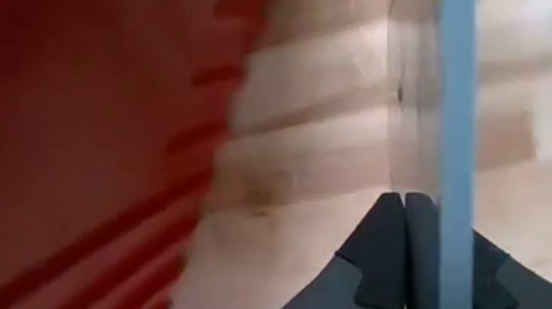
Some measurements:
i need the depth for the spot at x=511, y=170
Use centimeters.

Depth: 22.4 centimeters.

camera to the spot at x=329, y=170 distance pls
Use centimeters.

Roughly 26.1 centimeters.

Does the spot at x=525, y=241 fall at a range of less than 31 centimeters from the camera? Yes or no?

Yes

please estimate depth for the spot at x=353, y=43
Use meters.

It's about 0.240 meters away.

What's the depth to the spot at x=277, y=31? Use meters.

It's about 0.252 meters away.

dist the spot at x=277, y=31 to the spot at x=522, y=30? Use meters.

Just about 0.123 meters.

